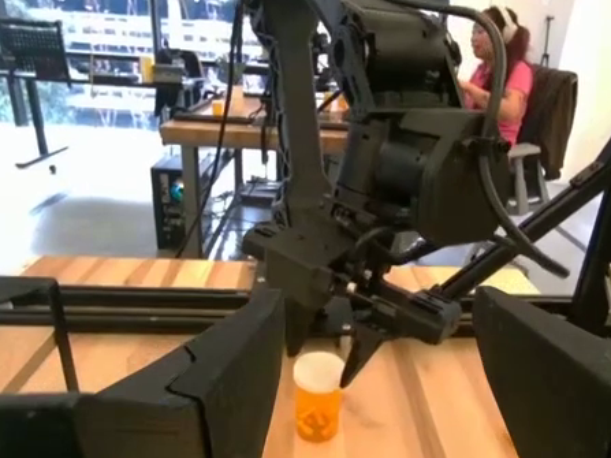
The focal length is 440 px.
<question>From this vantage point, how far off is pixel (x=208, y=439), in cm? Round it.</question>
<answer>6 cm</answer>
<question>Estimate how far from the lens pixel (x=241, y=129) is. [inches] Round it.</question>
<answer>67 in</answer>
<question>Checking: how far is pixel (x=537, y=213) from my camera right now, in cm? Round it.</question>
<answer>48 cm</answer>
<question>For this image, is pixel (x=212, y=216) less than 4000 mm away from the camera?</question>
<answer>yes</answer>
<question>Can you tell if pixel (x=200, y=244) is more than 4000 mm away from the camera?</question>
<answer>no</answer>
